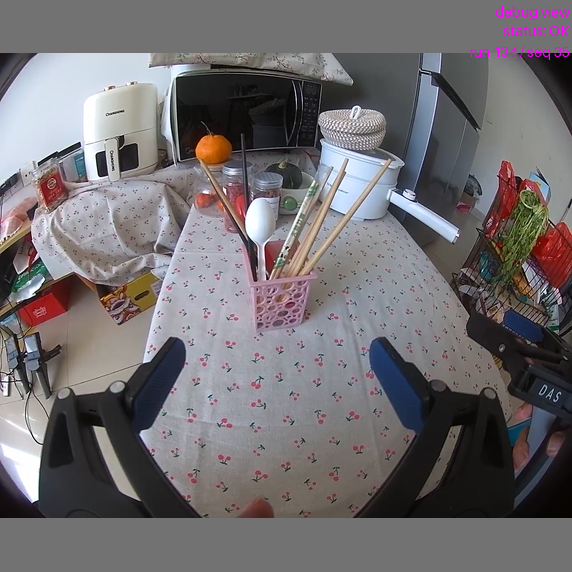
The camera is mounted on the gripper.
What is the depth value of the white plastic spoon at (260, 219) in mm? 243
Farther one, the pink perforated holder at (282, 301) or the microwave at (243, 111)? microwave
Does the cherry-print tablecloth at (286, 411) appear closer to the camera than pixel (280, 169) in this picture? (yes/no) yes
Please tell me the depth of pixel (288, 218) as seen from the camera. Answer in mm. 521
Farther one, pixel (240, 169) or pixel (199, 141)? pixel (199, 141)
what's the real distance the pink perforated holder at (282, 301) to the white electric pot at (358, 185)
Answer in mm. 371
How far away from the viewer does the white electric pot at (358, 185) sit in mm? 468
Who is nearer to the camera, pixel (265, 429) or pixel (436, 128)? pixel (265, 429)
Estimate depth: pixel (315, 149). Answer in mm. 791
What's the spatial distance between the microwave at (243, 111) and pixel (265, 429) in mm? 682
